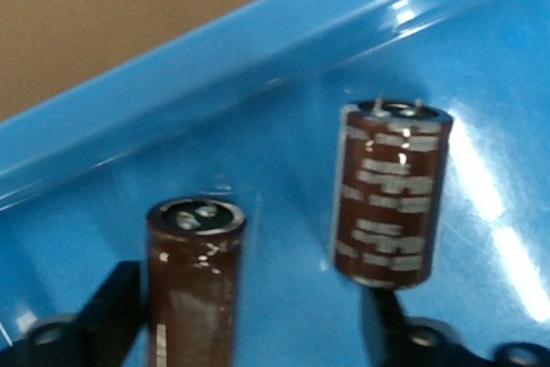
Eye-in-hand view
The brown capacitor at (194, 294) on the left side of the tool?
yes
